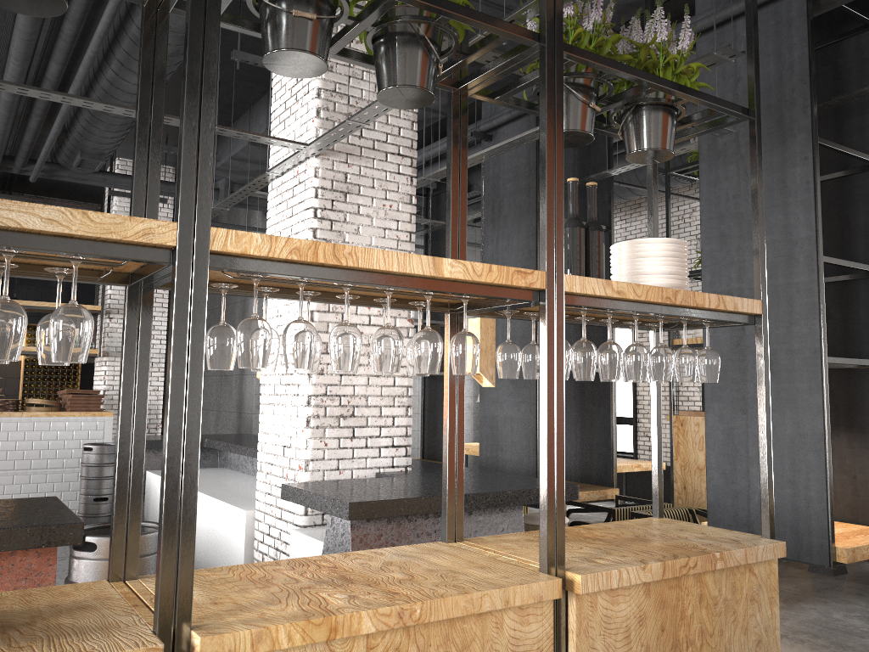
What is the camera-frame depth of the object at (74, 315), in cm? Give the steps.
Edges: (71, 260), (54, 357)
Real size across the line of sight ~ 24.4 cm
Size in the image = sqrt((71 - 54)**2 + (357 - 260)**2) = 98 px
Focal length ~ 750 px
Depth = focal length * real size / size in the image = 750 * 24.4 / 98 = 186.7 cm
